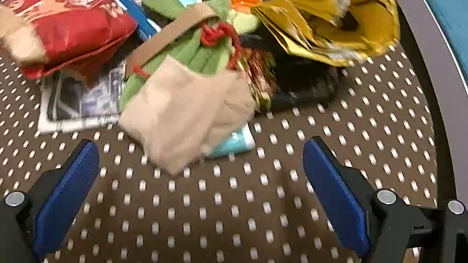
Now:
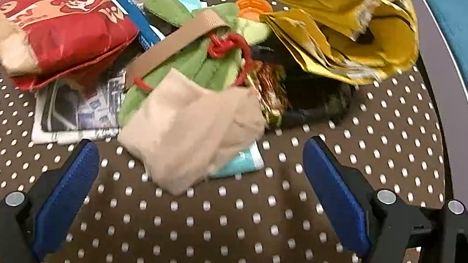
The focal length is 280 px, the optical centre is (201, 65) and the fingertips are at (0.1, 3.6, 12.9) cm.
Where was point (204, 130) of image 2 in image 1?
[198, 111]
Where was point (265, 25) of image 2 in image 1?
[255, 16]
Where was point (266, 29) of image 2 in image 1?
[255, 20]
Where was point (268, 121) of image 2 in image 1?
[259, 104]
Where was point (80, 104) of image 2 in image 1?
[83, 94]
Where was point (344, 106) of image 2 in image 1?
[332, 91]
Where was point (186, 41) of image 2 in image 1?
[180, 31]
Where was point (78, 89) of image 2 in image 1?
[81, 80]
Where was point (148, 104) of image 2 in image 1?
[146, 90]
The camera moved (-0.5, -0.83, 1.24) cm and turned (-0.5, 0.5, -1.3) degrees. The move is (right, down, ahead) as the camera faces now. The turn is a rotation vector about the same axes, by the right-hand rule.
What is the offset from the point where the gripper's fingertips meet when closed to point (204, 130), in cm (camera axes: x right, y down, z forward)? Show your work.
Same point in image 1: (198, 111)
Lens distortion: small
Without the rotation = (198, 111) rotated by (0.5, -0.5, 1.3) degrees = (195, 108)
Shift in y = 108 - 130 = -22 px
Pixels from centre = 108 - 65 = 43 px
Depth = (focal length × move down - pixels from centre × move ahead) / shift = (280 × (-0.83) - 43 × 1.24) / (-22) = (-232.4 - 53.32) / (-22) = -285.72 / (-22) = 13.0 cm
Right of the camera = (x - centre x) × depth / focal length = (204 - 201) × 13.0 / 280 = 0.1 cm
Down from the camera = (y - centre y) × depth / focal length = (130 - 65) × 13.0 / 280 = 3.0 cm
Offset = (right, down, depth) - fingertips = (0.1, 3.0, 13.0) - (0.1, 3.6, 12.9) = (0.0, -0.6, 0.1) cm
Between the fingers? yes
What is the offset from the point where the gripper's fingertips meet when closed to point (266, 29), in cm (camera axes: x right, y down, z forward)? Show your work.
Same point in image 1: (255, 20)
Lens distortion: small
Without the rotation = (255, 20) rotated by (0.5, -0.5, 1.3) degrees = (254, 19)
Shift in x = 254 - 266 = -12 px
Pixels from centre = 254 - 201 = 53 px
Depth = (focal length × move right - pixels from centre × move ahead) / shift = (280 × (-0.5) - 53 × 1.24) / (-12) = (-140 - 65.72) / (-12) = -205.72 / (-12) = 17.1 cm
Right of the camera = (x - centre x) × depth / focal length = (266 - 201) × 17.1 / 280 = 4.0 cm
Down from the camera = (y - centre y) × depth / focal length = (29 - 65) × 17.1 / 280 = -2.2 cm
Offset = (right, down, depth) - fingertips = (4.0, -2.2, 17.1) - (0.1, 3.6, 12.9) = (3.9, -5.8, 4.2) cm
Between the fingers? no
